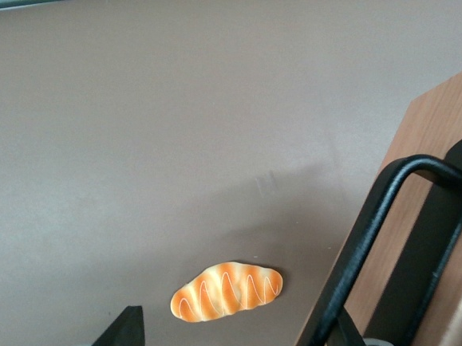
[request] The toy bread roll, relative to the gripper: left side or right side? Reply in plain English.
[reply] Looks like left.
